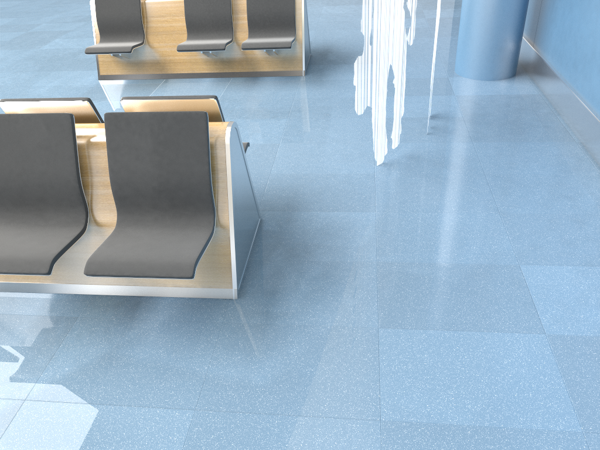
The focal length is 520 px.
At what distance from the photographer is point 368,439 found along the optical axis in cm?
194

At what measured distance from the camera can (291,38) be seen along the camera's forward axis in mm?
5181

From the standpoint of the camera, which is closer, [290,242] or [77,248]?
[77,248]

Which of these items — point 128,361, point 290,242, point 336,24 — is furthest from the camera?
point 336,24

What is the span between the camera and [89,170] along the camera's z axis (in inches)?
100

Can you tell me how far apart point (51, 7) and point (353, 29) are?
5.86m

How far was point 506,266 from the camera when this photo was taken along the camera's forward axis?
2.72m

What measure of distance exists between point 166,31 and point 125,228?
365 cm

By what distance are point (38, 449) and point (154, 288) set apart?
2.95 ft

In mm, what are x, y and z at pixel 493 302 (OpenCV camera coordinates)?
(930, 371, 2504)

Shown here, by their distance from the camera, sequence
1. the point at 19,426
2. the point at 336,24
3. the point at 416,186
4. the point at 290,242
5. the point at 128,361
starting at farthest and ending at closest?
the point at 336,24, the point at 416,186, the point at 290,242, the point at 128,361, the point at 19,426

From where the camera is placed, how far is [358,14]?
24.8ft

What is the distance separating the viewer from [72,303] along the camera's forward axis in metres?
2.67

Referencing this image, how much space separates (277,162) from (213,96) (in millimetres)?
1366

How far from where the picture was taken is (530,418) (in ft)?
6.48

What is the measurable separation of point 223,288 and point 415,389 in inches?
41.5

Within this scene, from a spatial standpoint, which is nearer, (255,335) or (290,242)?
(255,335)

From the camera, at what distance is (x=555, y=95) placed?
4347mm

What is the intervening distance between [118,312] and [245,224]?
783 millimetres

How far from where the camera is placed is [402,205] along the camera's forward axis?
10.7 feet

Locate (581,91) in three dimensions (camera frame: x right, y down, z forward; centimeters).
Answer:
(211, -100, 390)

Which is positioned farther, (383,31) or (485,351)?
(383,31)

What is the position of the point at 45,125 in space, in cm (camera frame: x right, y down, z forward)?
(-120, -47, 245)
